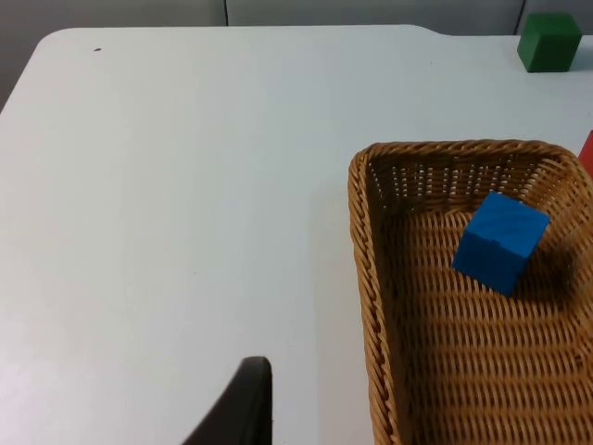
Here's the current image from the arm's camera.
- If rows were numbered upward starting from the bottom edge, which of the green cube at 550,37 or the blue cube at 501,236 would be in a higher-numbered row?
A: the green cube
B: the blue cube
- A
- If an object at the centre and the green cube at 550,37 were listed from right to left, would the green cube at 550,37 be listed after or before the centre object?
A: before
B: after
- A
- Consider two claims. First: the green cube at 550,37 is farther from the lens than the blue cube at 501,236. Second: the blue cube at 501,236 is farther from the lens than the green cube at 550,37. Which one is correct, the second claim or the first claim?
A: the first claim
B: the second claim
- A
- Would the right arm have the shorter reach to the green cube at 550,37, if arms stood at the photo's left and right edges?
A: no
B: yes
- B
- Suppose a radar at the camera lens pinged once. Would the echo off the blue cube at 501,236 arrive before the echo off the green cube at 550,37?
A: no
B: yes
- B
